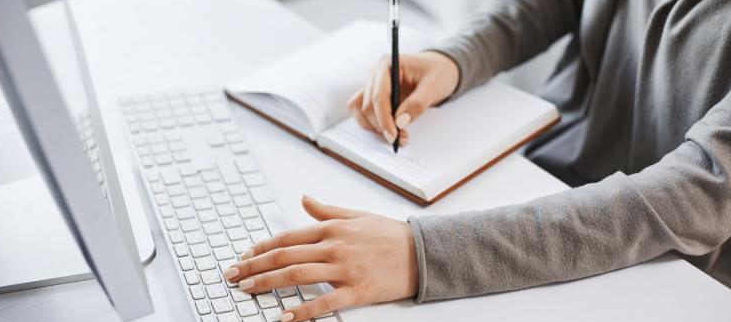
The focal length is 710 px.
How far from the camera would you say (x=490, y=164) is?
864mm

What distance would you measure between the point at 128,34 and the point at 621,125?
81 centimetres

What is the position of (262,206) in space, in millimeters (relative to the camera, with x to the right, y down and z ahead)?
(-116, 51, 800)

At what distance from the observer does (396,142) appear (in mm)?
864

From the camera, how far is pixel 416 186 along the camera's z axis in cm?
80

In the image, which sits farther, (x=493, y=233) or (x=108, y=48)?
(x=108, y=48)

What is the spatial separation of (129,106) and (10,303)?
1.15ft

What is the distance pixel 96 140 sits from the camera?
650 millimetres

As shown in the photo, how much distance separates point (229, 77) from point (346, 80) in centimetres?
21

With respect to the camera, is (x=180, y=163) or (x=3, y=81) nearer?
(x=3, y=81)

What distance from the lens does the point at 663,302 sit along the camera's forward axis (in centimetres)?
68

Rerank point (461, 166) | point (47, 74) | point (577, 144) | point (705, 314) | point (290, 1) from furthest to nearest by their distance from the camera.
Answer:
1. point (290, 1)
2. point (577, 144)
3. point (461, 166)
4. point (705, 314)
5. point (47, 74)

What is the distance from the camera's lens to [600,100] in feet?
3.48

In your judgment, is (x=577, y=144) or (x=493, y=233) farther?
(x=577, y=144)

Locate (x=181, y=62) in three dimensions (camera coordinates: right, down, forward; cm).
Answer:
(-29, -16, 112)

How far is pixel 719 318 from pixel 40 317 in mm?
648

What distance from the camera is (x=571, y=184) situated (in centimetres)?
111

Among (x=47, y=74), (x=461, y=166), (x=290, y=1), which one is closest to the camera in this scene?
(x=47, y=74)

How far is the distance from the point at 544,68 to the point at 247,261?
1184 mm

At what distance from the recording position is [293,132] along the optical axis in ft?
3.10

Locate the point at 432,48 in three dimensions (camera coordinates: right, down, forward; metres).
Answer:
(0.09, -0.16, 1.00)

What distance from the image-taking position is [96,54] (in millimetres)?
1142

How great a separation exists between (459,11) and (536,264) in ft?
4.59
